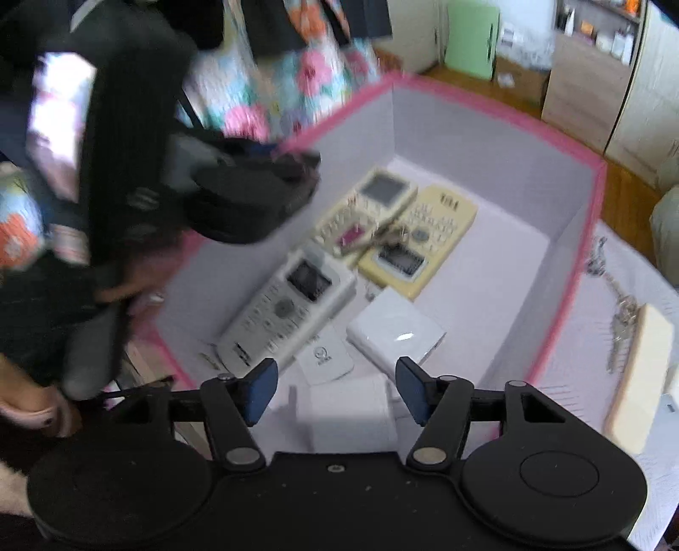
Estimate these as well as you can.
In the real scene, the spot at (297, 332) and the spot at (554, 368) are separated by 21.3 centimetres, point to point.
The distance of the spot at (288, 35) from the spot at (603, 293) is about 95.1 centimetres.
A straight line from the spot at (499, 281) to the spot at (292, 309) would be 18.3 centimetres long.
In this image, the depth of the spot at (435, 69) is roughly 181.7 centimetres.
